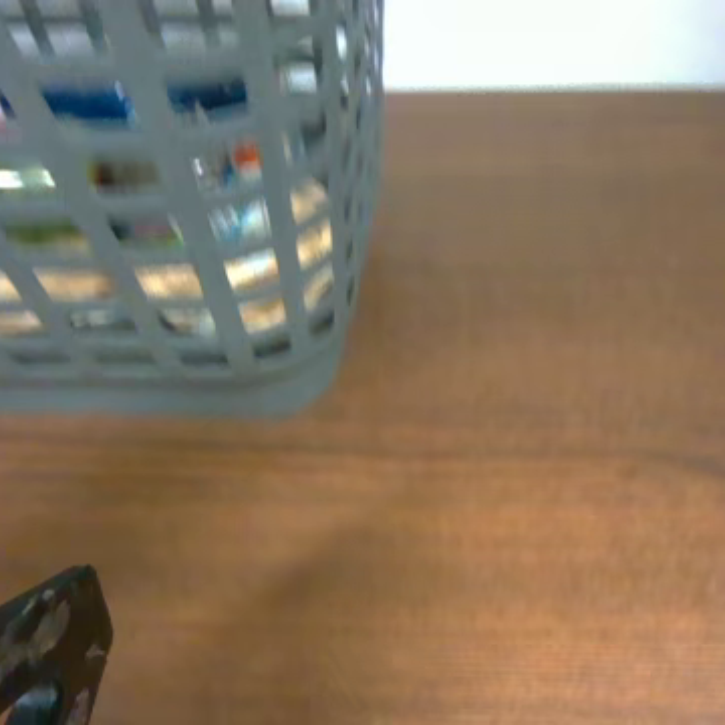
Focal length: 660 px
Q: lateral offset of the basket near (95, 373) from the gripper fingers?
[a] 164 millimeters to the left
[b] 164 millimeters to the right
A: a
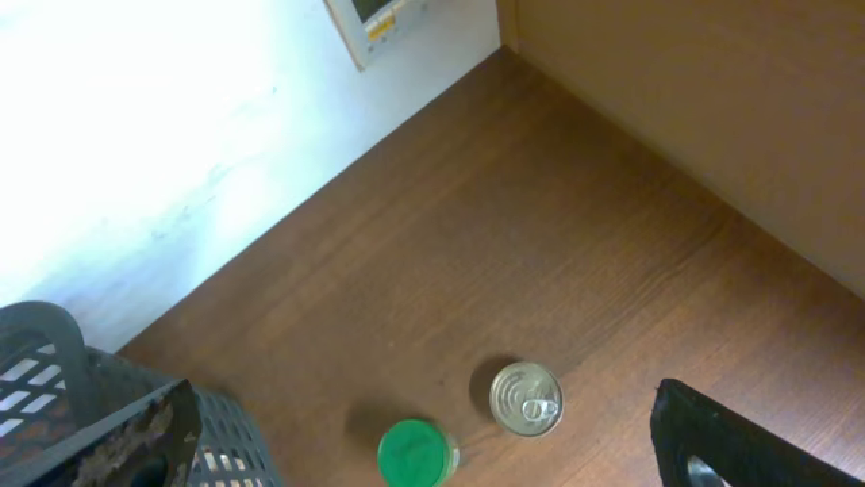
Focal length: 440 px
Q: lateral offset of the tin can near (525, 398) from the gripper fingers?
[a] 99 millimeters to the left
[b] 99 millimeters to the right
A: b
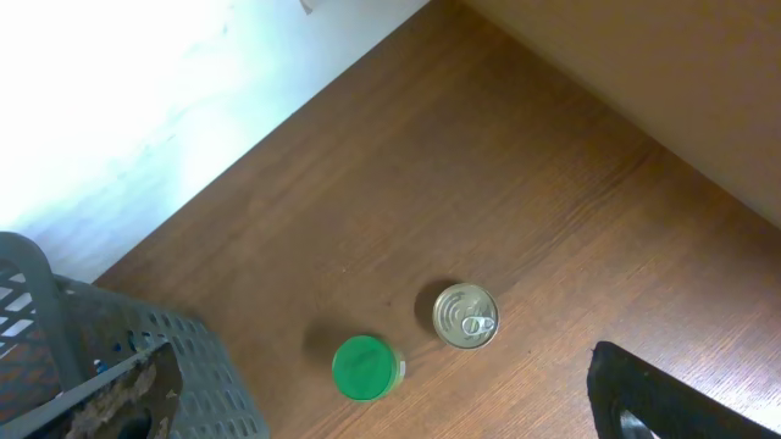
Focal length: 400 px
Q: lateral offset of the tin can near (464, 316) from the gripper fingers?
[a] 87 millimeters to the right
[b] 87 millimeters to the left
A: a
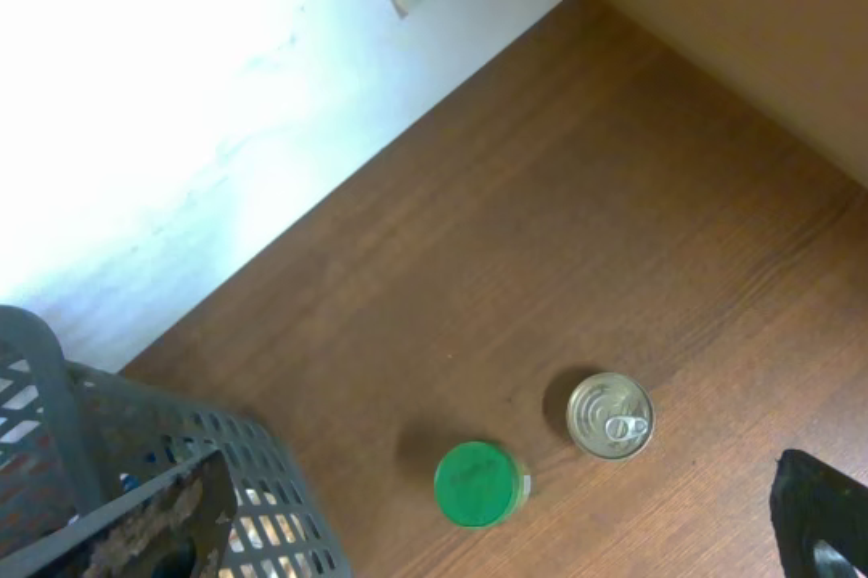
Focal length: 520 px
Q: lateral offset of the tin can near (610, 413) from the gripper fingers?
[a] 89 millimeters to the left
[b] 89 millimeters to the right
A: b
